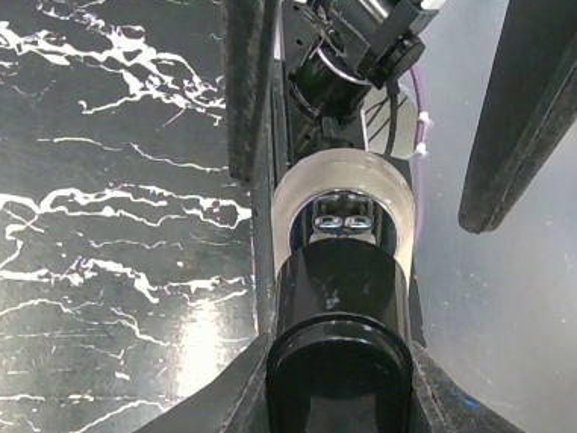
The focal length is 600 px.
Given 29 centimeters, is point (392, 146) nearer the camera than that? no
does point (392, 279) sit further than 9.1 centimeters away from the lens yes
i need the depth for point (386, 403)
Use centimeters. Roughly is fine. 9
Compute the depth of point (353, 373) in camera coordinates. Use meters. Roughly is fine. 0.10
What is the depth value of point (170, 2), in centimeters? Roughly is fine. 53
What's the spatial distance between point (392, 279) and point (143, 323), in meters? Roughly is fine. 0.31
